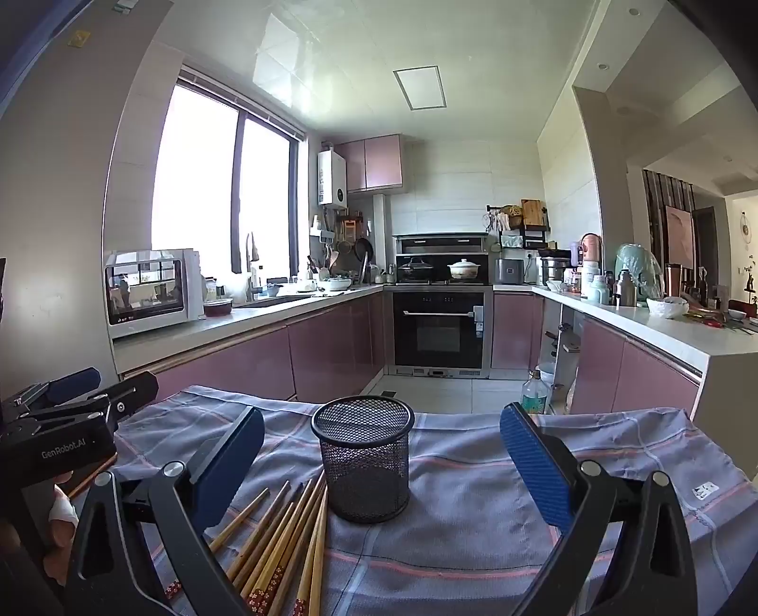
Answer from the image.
[request] What distance separates the cloth located at (469, 542) from the camera? [millimeters]
[reply] 190 mm
[request] Edge to edge, how wide is the oven located at (440, 328)? [millimeters]
[reply] 837 mm
[request] whats closer to the camera the bottle located at (535, 392) or the oven located at (440, 328)
[reply] the bottle
[request] The microwave located at (154, 289) — depth? [millimeters]
[reply] 699 mm
